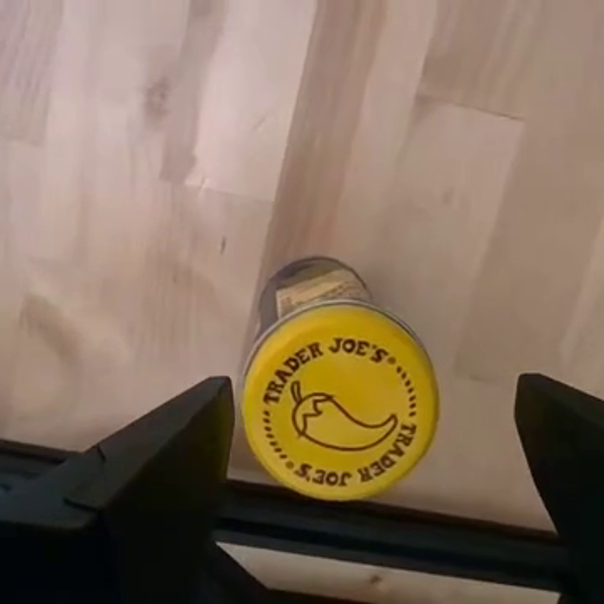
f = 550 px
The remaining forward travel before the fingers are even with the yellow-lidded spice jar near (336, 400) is 1.9 cm.
